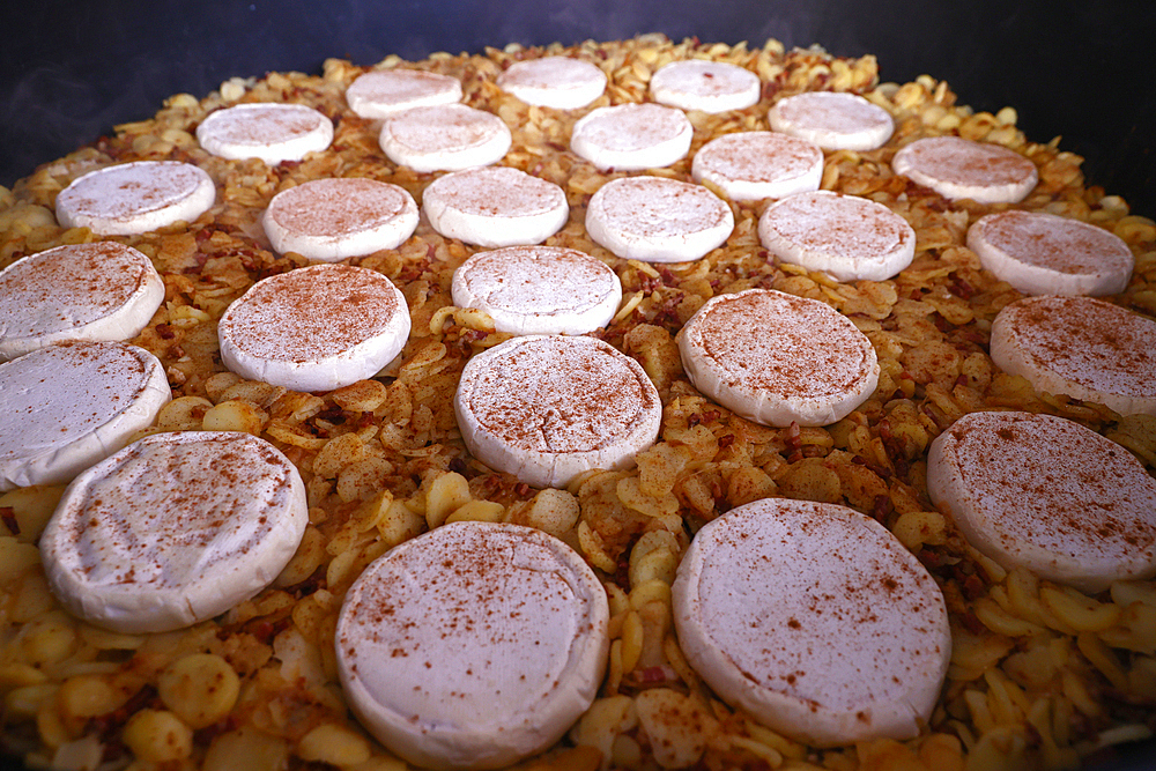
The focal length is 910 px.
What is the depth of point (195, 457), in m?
0.468
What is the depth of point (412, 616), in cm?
41.1
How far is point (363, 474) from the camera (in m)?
0.486
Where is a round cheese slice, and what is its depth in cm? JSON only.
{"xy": [813, 621], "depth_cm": 41.6}
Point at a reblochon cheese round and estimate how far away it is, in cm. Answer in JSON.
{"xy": [175, 531], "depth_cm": 43.2}
